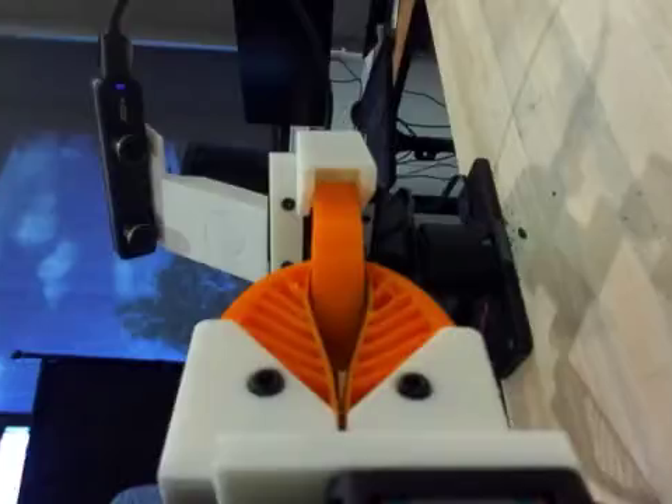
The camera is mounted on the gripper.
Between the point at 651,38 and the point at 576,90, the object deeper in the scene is the point at 576,90.
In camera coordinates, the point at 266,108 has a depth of 206 cm.
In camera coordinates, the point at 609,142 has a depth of 30 cm.
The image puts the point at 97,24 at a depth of 317 cm.
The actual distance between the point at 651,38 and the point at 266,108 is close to 190 cm.
